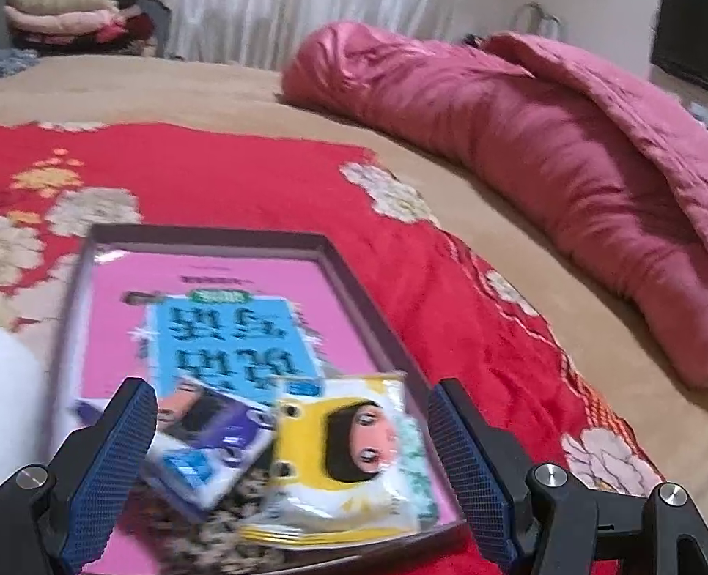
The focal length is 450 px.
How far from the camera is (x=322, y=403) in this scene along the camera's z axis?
24.4 centimetres

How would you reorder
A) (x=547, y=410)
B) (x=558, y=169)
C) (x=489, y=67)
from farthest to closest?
(x=489, y=67), (x=558, y=169), (x=547, y=410)

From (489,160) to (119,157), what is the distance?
65.3 cm

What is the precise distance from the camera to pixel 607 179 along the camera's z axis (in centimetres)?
56.9

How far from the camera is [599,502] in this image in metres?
0.074

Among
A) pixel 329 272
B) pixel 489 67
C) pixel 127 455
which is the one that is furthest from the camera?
pixel 489 67

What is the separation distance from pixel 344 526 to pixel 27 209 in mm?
461

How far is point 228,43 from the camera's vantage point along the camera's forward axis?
2469 mm

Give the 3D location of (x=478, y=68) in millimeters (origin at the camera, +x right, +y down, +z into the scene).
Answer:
(306, -503, 943)

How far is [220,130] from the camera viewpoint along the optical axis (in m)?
0.787

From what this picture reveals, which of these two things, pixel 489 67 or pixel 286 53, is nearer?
pixel 489 67

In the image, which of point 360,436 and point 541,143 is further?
point 541,143

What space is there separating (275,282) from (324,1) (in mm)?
2786

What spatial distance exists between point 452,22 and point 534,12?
65.9 cm

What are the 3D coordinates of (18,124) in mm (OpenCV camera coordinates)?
(-568, -277, 581)

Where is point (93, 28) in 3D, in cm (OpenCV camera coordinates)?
(-104.6, -107.3, 140.9)

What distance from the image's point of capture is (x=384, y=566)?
0.195 m

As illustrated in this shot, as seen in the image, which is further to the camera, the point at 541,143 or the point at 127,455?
the point at 541,143

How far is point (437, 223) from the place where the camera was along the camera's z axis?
0.624 metres

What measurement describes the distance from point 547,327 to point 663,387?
162mm

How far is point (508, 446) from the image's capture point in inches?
3.62

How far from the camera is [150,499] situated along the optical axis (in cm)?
17.2

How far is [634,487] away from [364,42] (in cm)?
112.9
